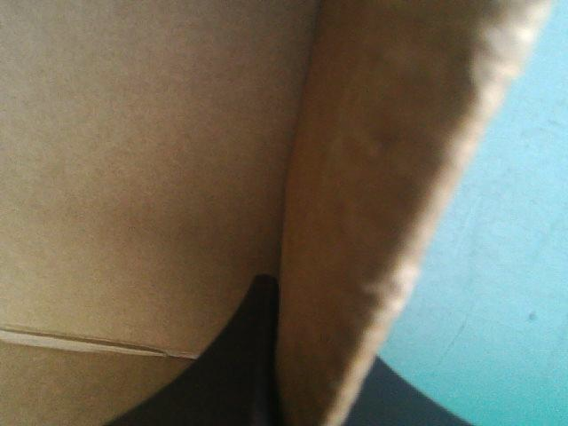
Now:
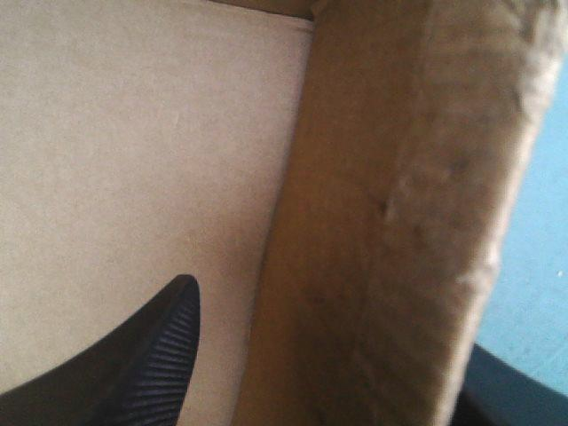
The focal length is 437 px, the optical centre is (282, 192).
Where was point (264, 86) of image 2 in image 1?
out of view
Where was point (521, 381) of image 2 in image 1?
on the gripper
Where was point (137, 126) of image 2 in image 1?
out of view
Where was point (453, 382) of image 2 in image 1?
on the gripper
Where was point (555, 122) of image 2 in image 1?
out of view
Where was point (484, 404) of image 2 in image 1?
on the gripper
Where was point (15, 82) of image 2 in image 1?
out of view
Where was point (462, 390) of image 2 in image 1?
on the gripper
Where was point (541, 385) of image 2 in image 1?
on the gripper
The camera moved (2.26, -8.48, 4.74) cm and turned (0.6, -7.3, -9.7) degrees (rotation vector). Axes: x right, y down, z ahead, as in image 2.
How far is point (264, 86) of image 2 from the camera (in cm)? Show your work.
Match in image 1: out of view, so can't triangulate
Estimated depth ≈ 15.6 cm
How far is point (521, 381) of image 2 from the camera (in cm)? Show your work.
Match in image 1: it moves with the camera, so can't triangulate
Estimated depth ≈ 7.3 cm
